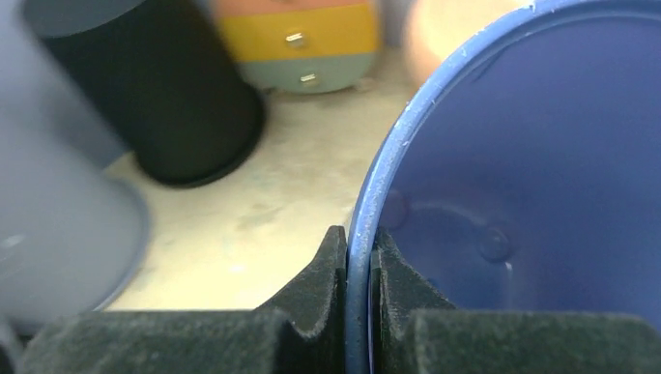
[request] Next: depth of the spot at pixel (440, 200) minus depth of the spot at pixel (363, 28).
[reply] about -38.7cm
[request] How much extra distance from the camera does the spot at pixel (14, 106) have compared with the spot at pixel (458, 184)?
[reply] about 44.1cm
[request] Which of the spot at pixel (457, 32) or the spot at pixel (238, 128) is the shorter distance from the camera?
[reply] the spot at pixel (457, 32)
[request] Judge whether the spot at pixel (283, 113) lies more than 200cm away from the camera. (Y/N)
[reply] N
